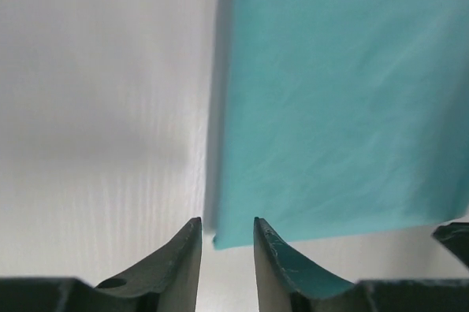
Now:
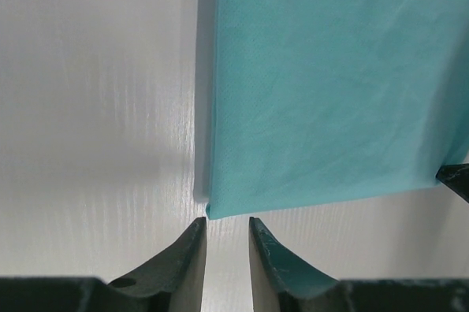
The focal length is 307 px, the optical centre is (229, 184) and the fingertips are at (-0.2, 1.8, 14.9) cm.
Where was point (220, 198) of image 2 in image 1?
[225, 230]
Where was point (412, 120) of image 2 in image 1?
[405, 163]
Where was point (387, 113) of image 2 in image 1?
[380, 158]
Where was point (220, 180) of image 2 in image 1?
[226, 216]
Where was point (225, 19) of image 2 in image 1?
[234, 85]
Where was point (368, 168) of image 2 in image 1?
[363, 206]
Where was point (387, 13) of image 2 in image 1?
[378, 73]
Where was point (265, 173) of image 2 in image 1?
[266, 210]
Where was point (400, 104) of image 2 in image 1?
[392, 149]
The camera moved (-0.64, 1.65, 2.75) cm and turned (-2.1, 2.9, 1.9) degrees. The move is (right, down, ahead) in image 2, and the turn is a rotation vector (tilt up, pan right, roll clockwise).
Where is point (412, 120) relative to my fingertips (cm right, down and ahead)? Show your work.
Match in image 1: (405, 163)
Lens distortion: small
Without the rotation = (405, 163) rotated by (2.1, -2.9, -1.9) degrees = (385, 147)
Disparity in x = 385 - 412 = -27 px
Pixels from centre = 385 - 229 = 156 px
Depth = (focal length * move right - pixels from centre * move ahead) / disparity = (307 * (-0.64) - 156 * 2.75) / (-27) = (-196.48 - 429) / (-27) = -625.48 / (-27) = 23.2 cm
Right of the camera ≈ 14.1 cm
Down from the camera ≈ -4.9 cm
From the fingertips = (right, down, depth) - fingertips = (14.1, -4.9, 23.2) - (-0.2, 1.8, 14.9) = (14.3, -6.7, 8.3) cm
Would closing now pinch that exact spot? no
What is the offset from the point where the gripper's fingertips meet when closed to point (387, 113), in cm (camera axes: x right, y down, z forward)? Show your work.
Match in image 1: (380, 158)
Lens distortion: small
Without the rotation = (380, 158) rotated by (2.1, -2.9, -1.9) degrees = (361, 143)
Disparity in y = 143 - 113 = 30 px
Pixels from centre = 143 - 184 = -41 px
Depth = (focal length * move down - pixels from centre * move ahead) / disparity = (307 * 1.65 - (-41) * 2.75) / 30 = (506.55 - (-112.75)) / 30 = 619.3 / 30 = 20.6 cm
Right of the camera = (x - centre x) * depth / focal length = (387 - 229) * 20.6 / 307 = 10.6 cm
Down from the camera = (y - centre y) * depth / focal length = (113 - 184) * 20.6 / 307 = -4.8 cm
From the fingertips = (right, down, depth) - fingertips = (10.6, -4.8, 20.6) - (-0.2, 1.8, 14.9) = (10.8, -6.6, 5.7) cm
Would closing now pinch that exact spot? no
